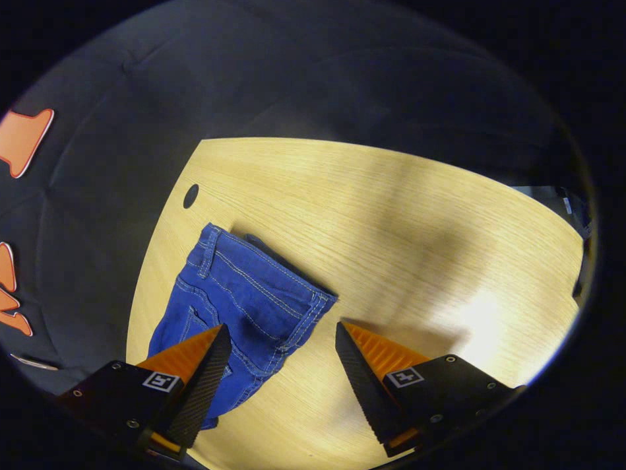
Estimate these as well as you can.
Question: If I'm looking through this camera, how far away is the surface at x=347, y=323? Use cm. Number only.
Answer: 13.0

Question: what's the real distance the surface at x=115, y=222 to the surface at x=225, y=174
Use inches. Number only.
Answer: 11.5

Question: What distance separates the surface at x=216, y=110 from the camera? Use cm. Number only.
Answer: 36.5

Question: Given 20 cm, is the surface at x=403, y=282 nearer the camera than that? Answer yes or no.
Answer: Yes

